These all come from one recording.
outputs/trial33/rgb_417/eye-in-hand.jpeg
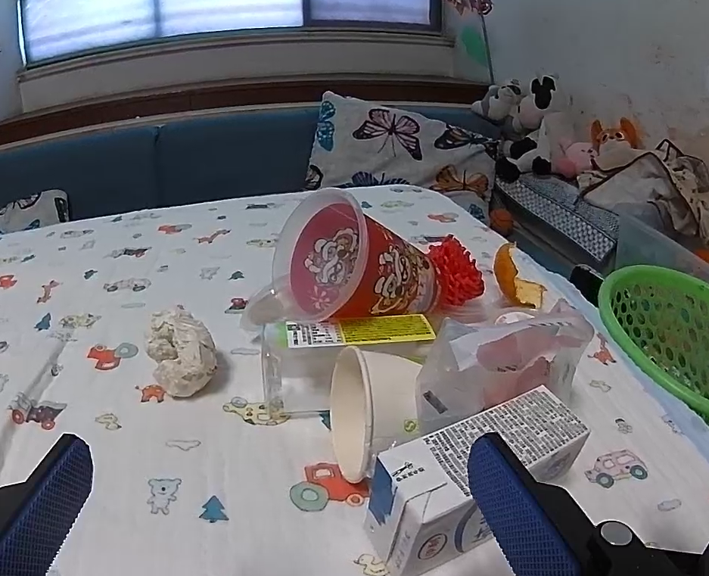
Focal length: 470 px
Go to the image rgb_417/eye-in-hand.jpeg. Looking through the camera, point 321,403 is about 30 cm away.
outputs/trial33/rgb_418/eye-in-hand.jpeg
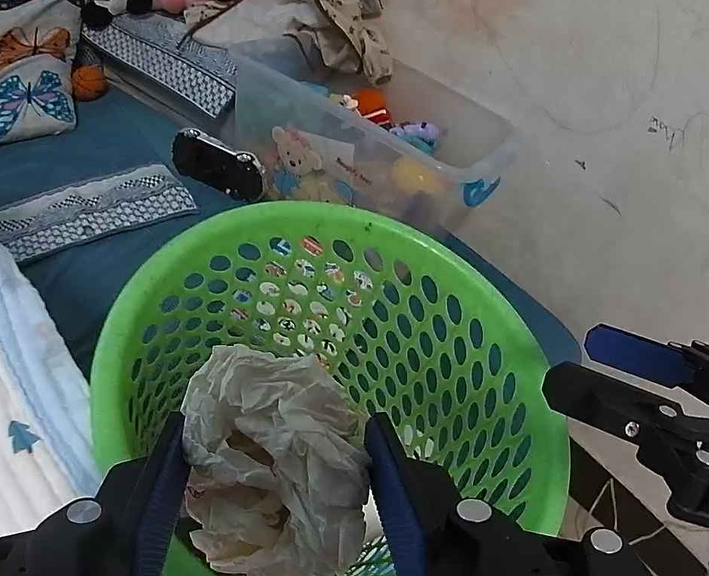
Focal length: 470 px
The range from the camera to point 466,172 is 57 cm.
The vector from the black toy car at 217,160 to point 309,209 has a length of 51 cm.
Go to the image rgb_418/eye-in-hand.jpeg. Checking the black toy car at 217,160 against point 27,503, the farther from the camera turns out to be the black toy car at 217,160.
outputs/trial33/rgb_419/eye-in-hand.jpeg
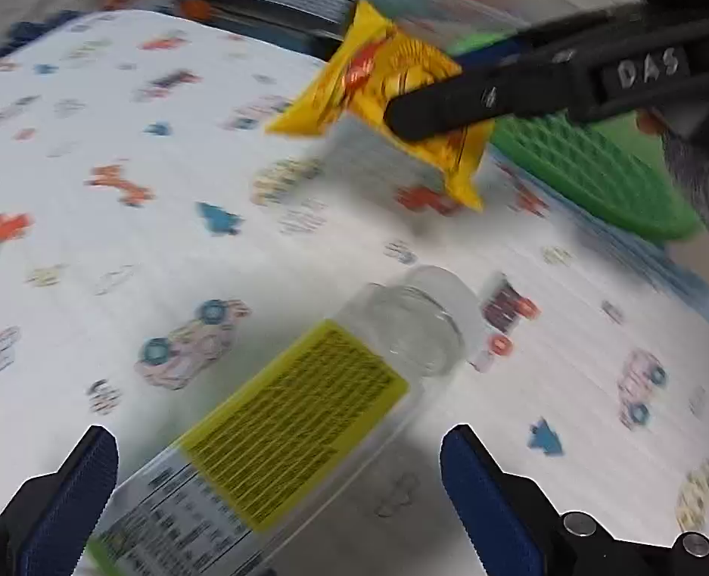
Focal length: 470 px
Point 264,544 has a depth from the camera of 10 cm.
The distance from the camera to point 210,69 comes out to 33 cm.
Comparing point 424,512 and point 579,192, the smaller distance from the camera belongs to point 424,512.
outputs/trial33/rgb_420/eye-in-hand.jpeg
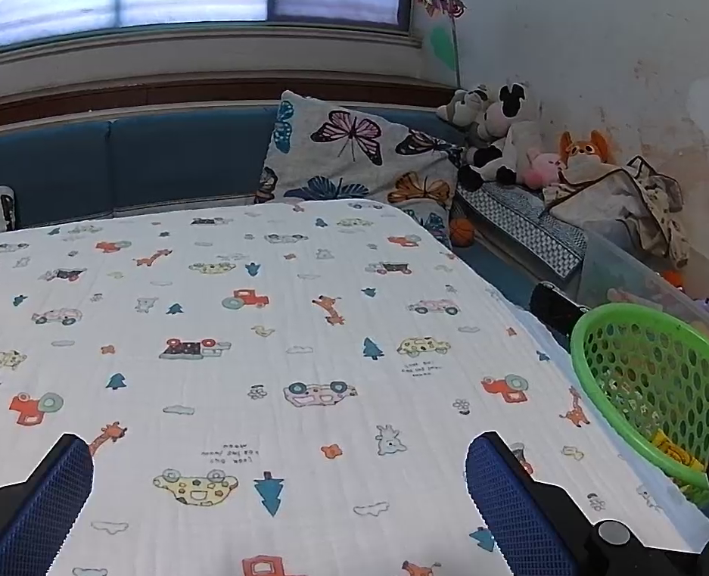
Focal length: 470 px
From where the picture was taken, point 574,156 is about 117 cm away.
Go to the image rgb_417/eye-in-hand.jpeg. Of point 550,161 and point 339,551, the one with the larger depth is point 550,161.
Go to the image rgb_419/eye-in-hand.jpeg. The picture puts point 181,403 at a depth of 17 cm.
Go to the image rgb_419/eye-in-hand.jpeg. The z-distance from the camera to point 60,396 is 16 cm.
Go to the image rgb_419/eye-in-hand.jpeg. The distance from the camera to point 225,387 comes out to 18 cm.
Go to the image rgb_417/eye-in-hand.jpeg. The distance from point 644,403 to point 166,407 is 36 cm.
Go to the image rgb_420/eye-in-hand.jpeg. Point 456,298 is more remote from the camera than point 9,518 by 43 cm.
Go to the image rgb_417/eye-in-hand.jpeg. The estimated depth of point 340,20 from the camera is 197 cm.
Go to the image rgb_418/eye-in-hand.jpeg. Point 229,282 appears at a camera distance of 30 cm.
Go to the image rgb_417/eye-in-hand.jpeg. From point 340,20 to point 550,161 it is 127 cm.
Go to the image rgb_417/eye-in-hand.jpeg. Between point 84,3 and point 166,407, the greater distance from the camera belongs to point 84,3.
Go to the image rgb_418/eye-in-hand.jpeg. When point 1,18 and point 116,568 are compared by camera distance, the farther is point 1,18.
